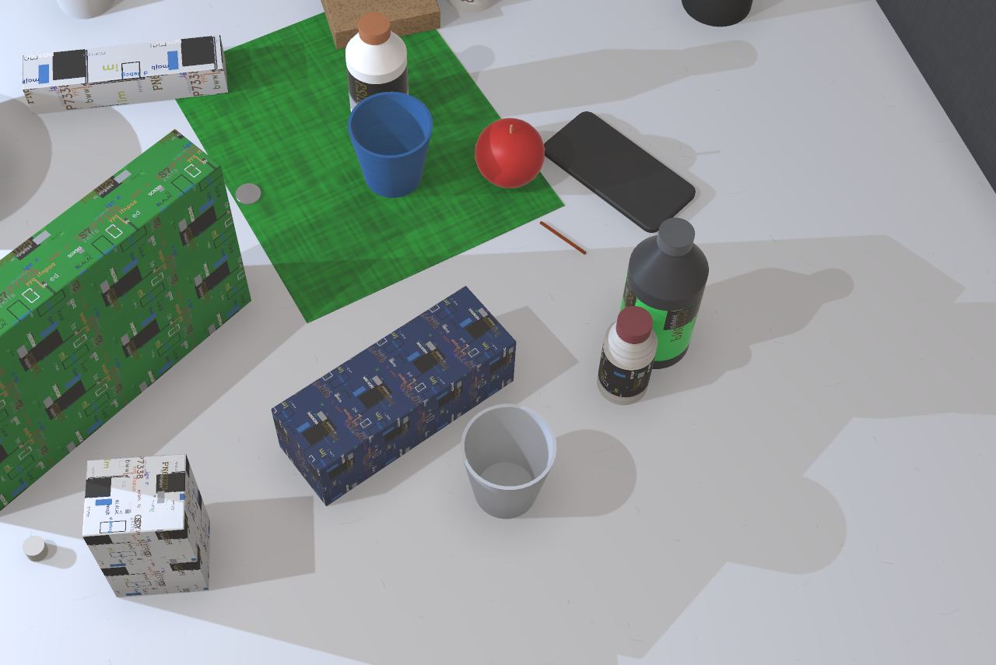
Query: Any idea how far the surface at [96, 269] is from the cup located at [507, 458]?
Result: 0.380 m.
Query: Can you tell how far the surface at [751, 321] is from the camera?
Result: 1.326 m.
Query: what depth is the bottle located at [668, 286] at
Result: 1.192 m.
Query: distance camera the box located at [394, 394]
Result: 1.196 m.
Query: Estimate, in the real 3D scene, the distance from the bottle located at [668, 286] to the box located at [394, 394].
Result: 0.247 m.
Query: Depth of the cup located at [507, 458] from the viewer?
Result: 1.235 m.
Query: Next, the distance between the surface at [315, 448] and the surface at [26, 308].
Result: 0.253 m.
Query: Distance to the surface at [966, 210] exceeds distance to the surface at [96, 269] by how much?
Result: 0.296 m.
